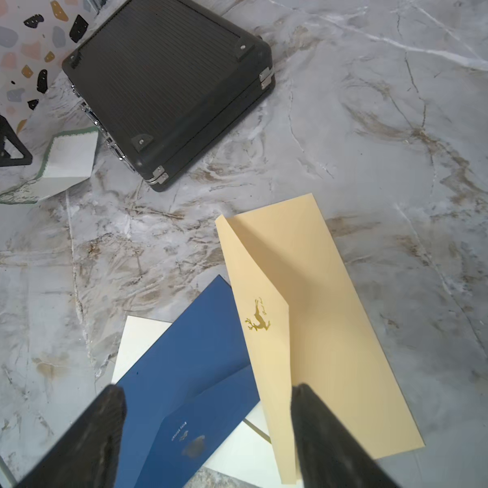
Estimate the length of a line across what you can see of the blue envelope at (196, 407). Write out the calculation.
Physical size ≈ 11.4 cm
Edges: (140, 357), (228, 437)
Size in the image = √((228 - 140)² + (437 - 357)²) = 119 px
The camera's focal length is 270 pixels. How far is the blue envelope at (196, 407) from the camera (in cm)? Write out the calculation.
Distance = focal length · physical size / size in the image = 270 · 11.4 / 119 = 25.9 cm
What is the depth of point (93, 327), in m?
0.34
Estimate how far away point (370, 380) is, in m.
0.23
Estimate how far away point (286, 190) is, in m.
0.31
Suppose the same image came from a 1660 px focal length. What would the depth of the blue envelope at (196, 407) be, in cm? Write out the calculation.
Distance = focal length · physical size / size in the image = 1660 · 11.4 / 119 = 159.0 cm
